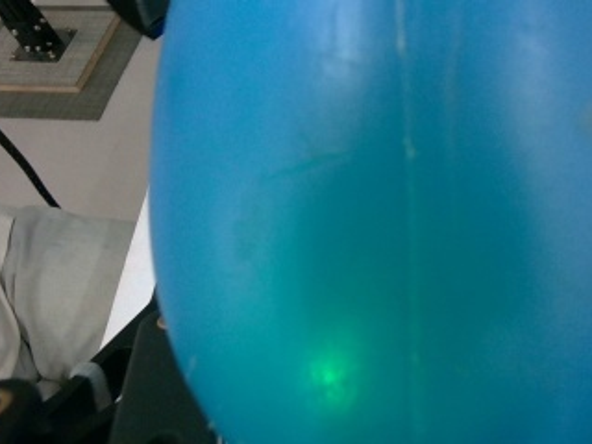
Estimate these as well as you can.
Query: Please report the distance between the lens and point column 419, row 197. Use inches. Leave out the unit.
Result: 1.9
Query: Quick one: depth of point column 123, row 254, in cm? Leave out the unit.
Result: 42.9
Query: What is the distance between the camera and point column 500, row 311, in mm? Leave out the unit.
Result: 48
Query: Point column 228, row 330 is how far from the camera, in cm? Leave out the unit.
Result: 5.5
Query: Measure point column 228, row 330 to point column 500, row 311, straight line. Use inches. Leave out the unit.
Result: 1.4
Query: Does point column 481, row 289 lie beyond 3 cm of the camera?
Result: yes
